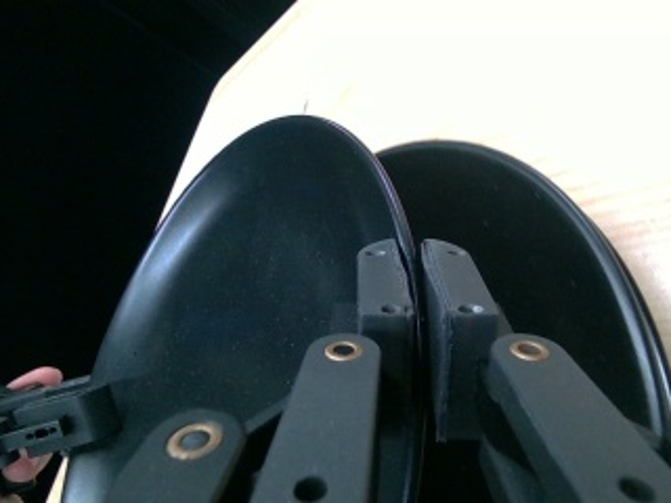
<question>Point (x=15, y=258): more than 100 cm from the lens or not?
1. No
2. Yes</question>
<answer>1</answer>
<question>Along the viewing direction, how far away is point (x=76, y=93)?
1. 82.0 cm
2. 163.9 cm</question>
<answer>1</answer>
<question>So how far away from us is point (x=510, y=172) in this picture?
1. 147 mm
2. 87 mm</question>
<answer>1</answer>
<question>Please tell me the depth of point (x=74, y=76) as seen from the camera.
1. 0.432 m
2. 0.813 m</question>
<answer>2</answer>
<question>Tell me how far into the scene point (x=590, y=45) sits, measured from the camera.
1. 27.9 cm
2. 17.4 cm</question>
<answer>2</answer>
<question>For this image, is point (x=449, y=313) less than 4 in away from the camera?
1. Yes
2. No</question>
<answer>1</answer>
